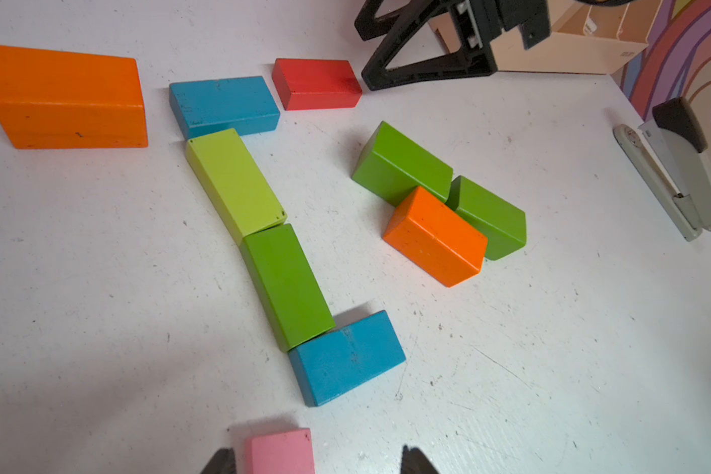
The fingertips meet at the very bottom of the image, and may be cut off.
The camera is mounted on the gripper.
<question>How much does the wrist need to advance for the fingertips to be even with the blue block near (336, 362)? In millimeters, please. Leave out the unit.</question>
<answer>74</answer>
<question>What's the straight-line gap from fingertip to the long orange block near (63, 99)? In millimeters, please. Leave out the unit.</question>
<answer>176</answer>
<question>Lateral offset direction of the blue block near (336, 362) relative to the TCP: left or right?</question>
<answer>right</answer>
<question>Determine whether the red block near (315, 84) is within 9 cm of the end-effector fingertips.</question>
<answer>No.</answer>
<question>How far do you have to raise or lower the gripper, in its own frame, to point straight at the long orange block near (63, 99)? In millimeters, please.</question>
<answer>up by 86</answer>
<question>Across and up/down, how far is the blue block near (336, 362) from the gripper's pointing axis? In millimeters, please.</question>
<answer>right by 10, then down by 27</answer>
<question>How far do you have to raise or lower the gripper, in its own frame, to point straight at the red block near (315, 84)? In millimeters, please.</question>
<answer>up by 93</answer>
